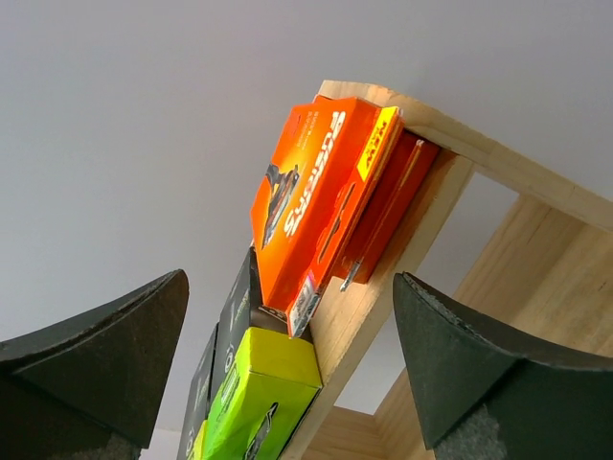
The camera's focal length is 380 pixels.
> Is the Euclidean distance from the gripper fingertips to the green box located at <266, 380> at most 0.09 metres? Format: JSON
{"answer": false}
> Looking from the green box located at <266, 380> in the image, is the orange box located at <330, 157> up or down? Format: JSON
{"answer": "up"}
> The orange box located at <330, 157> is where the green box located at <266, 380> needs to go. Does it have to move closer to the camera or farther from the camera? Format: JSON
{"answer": "closer"}
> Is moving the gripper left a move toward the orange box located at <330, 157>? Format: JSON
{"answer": false}
